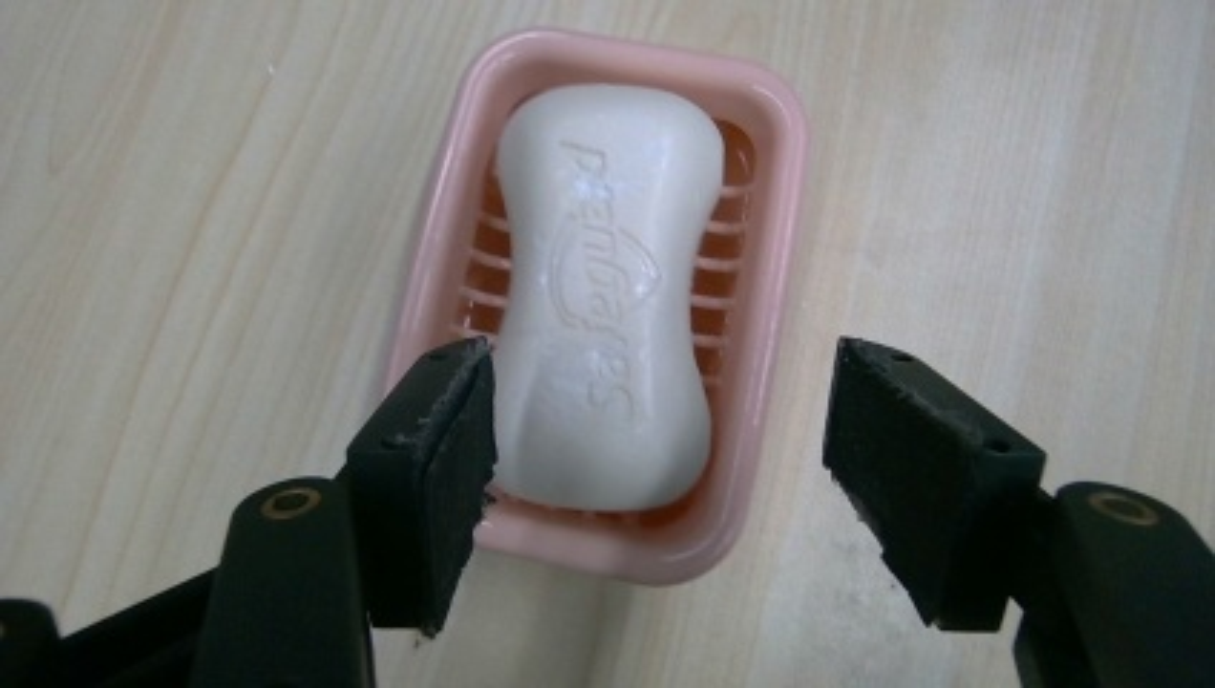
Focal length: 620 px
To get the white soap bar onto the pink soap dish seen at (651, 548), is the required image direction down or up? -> down
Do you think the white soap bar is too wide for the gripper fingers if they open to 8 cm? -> nope
